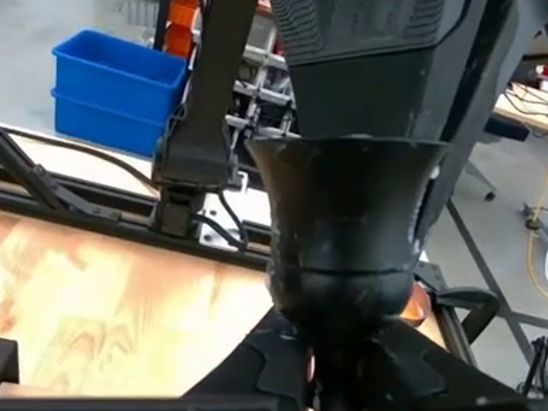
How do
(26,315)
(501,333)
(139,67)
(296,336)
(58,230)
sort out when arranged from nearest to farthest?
(296,336) → (26,315) → (58,230) → (501,333) → (139,67)

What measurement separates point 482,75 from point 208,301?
1.533ft

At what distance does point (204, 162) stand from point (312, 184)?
42.6 centimetres

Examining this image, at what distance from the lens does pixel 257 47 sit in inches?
79.65

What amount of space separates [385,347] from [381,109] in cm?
4.1

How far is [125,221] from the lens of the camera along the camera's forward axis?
0.561m

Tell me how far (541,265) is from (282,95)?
1773 mm

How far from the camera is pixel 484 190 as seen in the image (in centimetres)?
322.7

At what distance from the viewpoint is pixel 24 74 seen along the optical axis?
262.9 centimetres

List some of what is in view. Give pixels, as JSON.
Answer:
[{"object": "stem", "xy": [317, 391]}]

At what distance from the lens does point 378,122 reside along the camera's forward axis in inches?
3.21

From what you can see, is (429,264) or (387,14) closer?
(387,14)

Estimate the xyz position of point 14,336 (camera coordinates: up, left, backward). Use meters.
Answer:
(-0.121, 0.238, -0.414)

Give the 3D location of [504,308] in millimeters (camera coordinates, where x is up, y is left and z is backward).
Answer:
(-489, -1097, -2147)

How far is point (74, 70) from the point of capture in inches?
81.33

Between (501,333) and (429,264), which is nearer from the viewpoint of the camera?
(429,264)

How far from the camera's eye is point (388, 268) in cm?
8.0

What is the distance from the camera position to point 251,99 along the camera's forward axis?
2153mm
